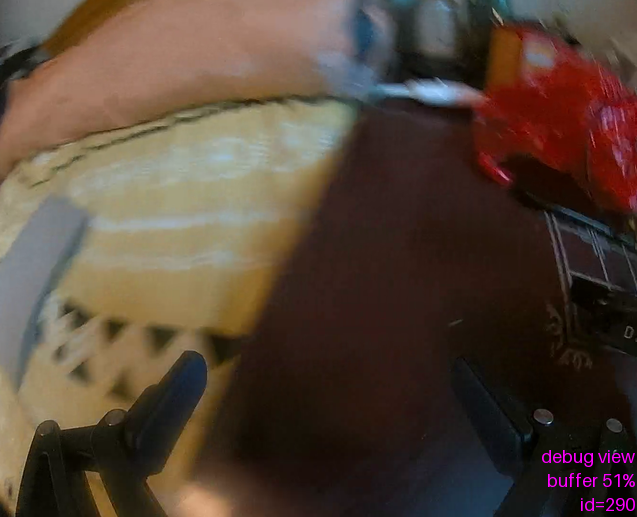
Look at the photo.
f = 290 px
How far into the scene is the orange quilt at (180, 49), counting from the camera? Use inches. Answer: about 12.0 inches
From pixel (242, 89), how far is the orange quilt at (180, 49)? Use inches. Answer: about 5.4 inches
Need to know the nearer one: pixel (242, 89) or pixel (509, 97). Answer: pixel (509, 97)
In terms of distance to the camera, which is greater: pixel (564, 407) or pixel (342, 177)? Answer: pixel (342, 177)
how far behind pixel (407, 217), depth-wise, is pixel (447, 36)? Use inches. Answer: about 8.2 inches
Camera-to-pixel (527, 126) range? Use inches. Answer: about 7.8 inches
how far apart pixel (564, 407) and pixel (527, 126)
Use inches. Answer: about 9.1 inches
